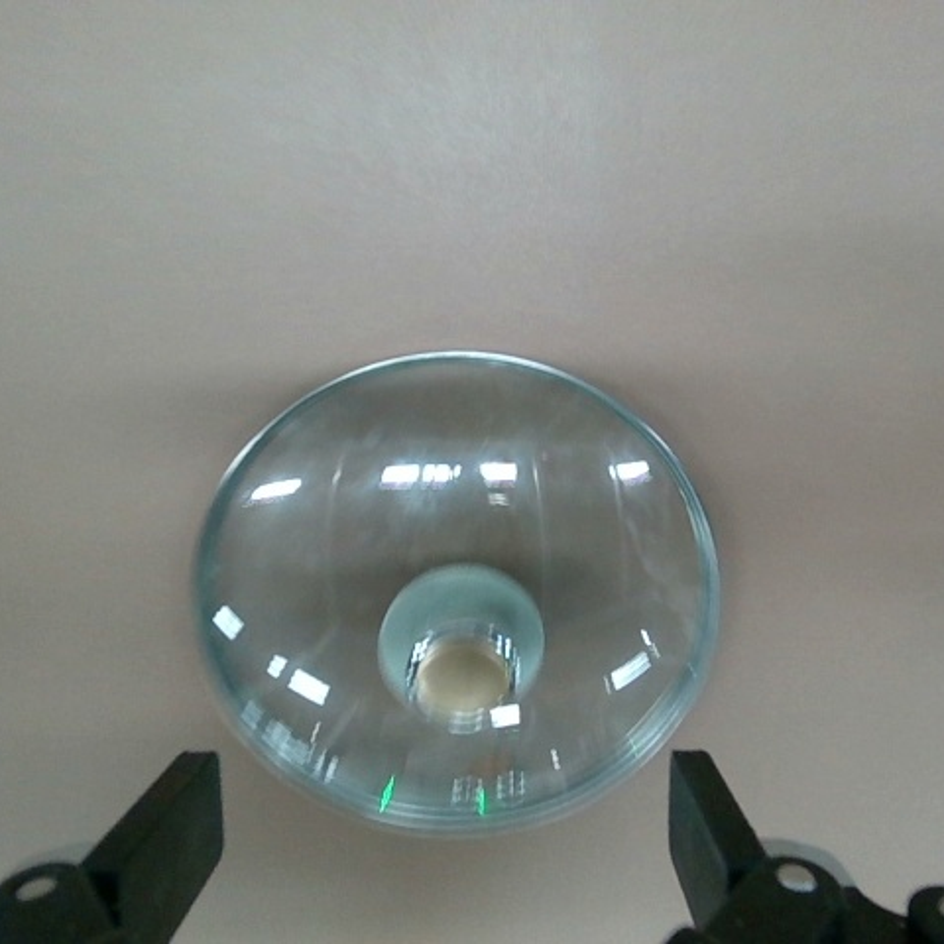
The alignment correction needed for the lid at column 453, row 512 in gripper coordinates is 0.8 centimeters left and 3.5 centimeters up.
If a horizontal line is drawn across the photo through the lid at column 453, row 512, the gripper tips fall below it.
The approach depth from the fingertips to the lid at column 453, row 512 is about 15.8 centimeters.
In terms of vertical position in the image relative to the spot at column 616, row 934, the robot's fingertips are further up.
